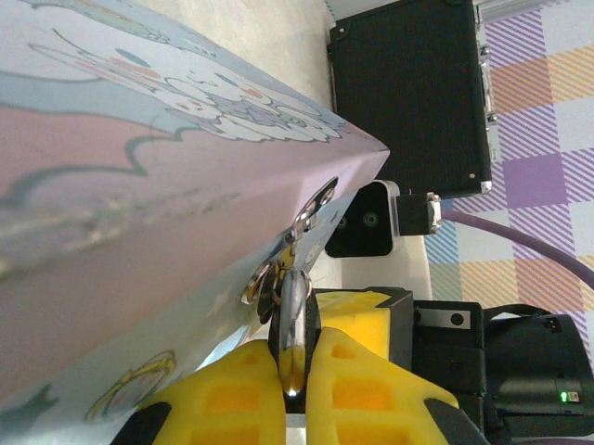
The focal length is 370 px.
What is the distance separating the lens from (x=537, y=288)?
0.602 meters

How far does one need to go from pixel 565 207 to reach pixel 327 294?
2.034ft

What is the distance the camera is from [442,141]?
19.85 inches

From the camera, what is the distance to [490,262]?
63.5 centimetres

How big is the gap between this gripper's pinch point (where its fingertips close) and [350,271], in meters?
0.128

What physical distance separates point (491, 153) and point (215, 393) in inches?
20.45

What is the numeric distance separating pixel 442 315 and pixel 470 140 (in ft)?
1.253

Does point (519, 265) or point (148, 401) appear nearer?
point (148, 401)

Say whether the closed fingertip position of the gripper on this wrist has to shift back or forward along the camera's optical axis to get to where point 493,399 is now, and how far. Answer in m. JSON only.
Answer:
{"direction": "forward", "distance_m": 0.117}

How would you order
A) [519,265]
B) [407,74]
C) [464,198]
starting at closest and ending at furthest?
[407,74] → [519,265] → [464,198]

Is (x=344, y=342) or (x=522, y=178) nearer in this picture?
(x=344, y=342)

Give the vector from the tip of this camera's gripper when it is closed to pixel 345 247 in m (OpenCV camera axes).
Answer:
(0.030, -0.022, 0.117)

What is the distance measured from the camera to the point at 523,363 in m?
0.207

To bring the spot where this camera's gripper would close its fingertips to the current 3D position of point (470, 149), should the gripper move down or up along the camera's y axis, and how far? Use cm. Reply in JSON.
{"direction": "up", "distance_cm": 13.5}

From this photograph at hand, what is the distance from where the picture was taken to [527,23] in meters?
0.654

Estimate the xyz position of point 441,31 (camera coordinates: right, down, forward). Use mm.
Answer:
(209, -269, 505)

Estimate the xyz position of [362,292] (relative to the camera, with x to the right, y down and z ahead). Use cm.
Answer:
(3.3, 3.2, 17.0)

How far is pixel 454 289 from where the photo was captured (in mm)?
654

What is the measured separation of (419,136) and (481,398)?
425mm

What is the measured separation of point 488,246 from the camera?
63.9 cm

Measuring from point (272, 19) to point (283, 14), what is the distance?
40 mm

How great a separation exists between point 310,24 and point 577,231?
1.765 ft

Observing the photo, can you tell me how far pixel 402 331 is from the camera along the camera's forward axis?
0.469 ft

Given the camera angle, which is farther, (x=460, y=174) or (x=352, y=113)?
(x=352, y=113)

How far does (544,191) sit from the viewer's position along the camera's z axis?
2.015 feet

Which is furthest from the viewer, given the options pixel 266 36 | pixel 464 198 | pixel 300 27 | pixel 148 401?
pixel 464 198

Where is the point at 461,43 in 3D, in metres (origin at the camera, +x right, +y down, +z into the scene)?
(0.233, -0.248, 0.494)
